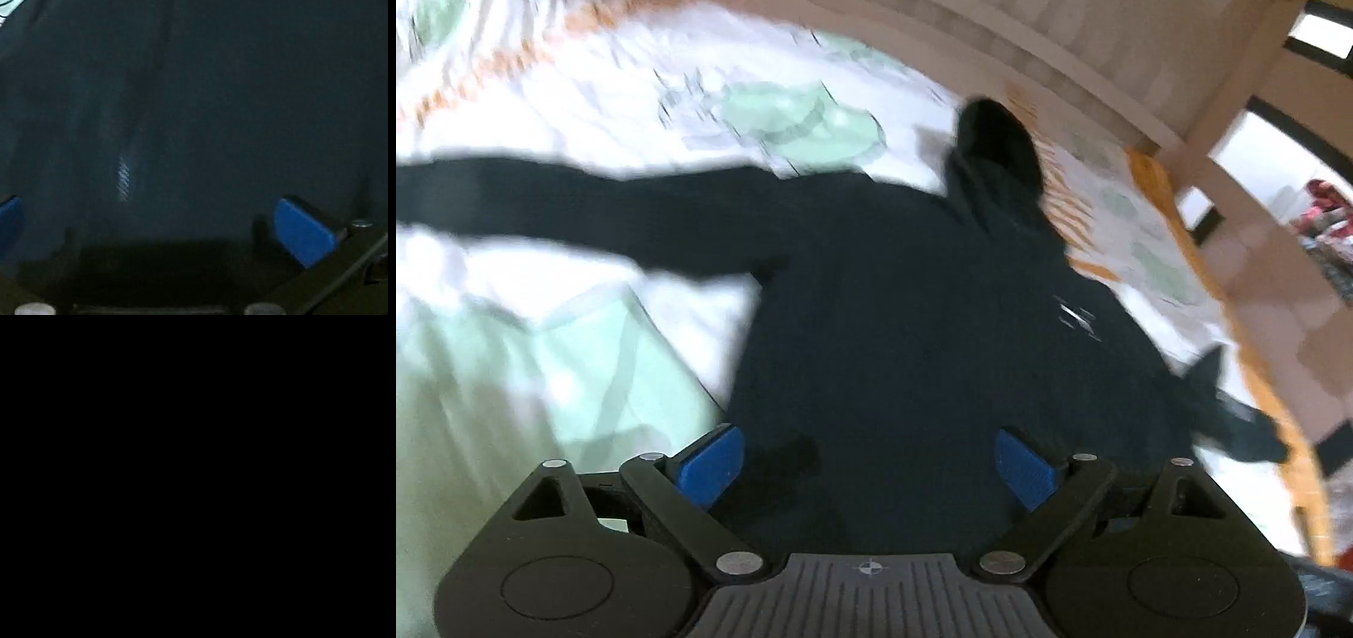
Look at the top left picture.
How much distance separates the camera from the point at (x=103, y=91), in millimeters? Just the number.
289

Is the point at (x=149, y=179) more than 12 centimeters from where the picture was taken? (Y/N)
Y

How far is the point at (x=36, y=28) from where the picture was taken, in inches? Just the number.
14.8

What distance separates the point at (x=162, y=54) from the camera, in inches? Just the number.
11.3

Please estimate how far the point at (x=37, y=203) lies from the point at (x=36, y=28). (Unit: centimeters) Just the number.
21.7

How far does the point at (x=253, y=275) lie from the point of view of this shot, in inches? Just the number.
7.2

